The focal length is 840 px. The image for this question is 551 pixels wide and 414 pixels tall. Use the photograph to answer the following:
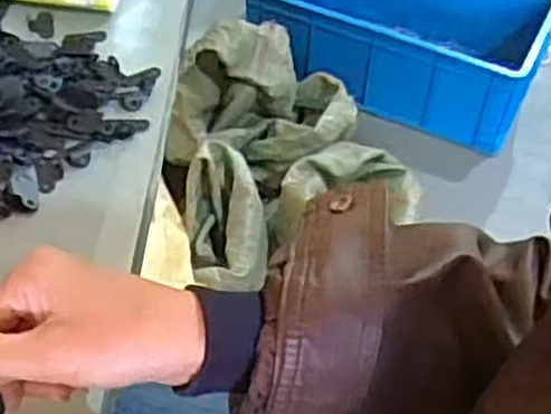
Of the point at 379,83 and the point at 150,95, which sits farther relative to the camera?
the point at 379,83

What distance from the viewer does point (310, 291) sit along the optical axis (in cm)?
34.9

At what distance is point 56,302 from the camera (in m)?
0.344

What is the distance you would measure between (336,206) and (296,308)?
62 mm

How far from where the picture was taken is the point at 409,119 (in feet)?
5.718

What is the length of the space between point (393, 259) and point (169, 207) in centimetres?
109.7

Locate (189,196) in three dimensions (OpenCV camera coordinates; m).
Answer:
(-0.146, -0.018, 1.428)

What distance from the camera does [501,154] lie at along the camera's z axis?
177.7 centimetres

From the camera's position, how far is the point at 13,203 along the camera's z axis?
0.490 meters

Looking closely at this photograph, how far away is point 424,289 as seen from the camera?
36.3 centimetres

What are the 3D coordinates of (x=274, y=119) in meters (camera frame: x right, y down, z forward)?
(-0.002, -0.161, 1.557)

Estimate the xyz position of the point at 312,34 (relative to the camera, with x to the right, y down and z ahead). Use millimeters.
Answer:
(72, -337, 1654)

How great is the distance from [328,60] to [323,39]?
0.163ft

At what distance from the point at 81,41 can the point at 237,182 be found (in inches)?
31.58

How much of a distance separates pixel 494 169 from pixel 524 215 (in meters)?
0.114

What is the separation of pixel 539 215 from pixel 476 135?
0.206 m

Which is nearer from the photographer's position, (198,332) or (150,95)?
(198,332)

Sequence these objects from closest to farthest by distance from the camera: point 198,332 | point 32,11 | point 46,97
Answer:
point 198,332, point 46,97, point 32,11

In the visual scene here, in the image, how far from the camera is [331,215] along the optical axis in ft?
1.262

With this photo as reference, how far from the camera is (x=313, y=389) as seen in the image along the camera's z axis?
0.350 metres

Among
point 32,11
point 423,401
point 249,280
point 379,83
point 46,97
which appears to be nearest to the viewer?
point 423,401

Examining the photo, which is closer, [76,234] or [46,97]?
[76,234]

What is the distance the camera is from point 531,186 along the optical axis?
1758 millimetres
